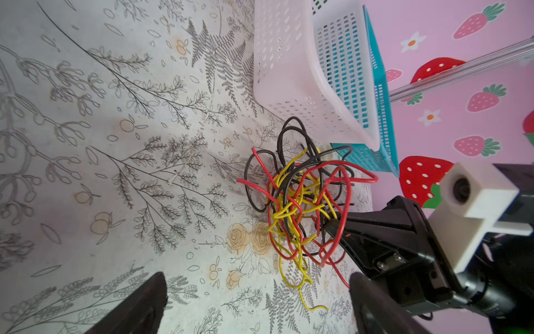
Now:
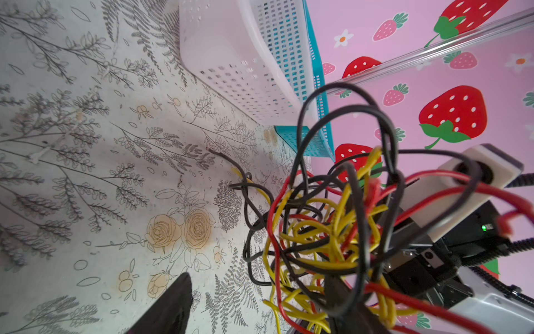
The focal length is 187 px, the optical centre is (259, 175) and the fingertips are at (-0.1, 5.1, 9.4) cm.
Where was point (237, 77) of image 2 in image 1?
[301, 108]
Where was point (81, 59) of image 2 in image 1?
[194, 110]
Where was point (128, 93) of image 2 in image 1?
[219, 129]
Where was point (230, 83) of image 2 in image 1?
[293, 112]
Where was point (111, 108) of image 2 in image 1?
[209, 142]
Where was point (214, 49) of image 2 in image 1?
[282, 89]
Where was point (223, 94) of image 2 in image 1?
[285, 119]
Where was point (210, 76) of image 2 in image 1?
[276, 107]
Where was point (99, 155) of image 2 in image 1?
[201, 177]
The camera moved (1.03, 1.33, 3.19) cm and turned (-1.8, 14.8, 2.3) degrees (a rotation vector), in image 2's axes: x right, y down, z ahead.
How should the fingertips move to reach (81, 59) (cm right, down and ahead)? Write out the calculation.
Same point in image 1: (194, 110)
Lens distortion: small
With the camera's turn undone = (194, 110) rotated by (1.8, -14.8, -2.3) degrees = (128, 98)
Shift in x = 128 − 81 = 47 px
Pixels from centre = 128 − 259 = -131 px
Depth = (focal length × move right − pixels from centre × move ahead) ÷ shift = (187 × 1.03 − (-131) × 3.19) ÷ 47 = (192.61 − (-417.89)) ÷ 47 = 610.5 ÷ 47 = 13.0 cm
Right of the camera ≈ -12.3 cm
Down from the camera ≈ -7.6 cm
From the fingertips = (right, down, depth) − fingertips = (-12.3, -7.6, 13.0) − (-0.1, 5.1, 9.4) = (-12.2, -12.7, 3.6) cm
If I closed now, would that point be between the fingertips? no
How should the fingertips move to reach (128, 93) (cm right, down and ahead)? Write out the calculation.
Same point in image 1: (219, 129)
Lens distortion: small
With the camera's turn undone = (219, 129) rotated by (1.8, -14.8, -2.3) degrees = (161, 121)
Shift in x = 161 − 128 = 33 px
Pixels from centre = 161 − 259 = -98 px
Depth = (focal length × move right − pixels from centre × move ahead) ÷ shift = (187 × 1.03 − (-98) × 3.19) ÷ 33 = (192.61 − (-312.62)) ÷ 33 = 505.23 ÷ 33 = 15.3 cm
Right of the camera ≈ -10.7 cm
Down from the camera ≈ -6.3 cm
From the fingertips = (right, down, depth) − fingertips = (-10.7, -6.3, 15.3) − (-0.1, 5.1, 9.4) = (-10.6, -11.4, 5.9) cm
If I closed now, would that point be between the fingertips? no
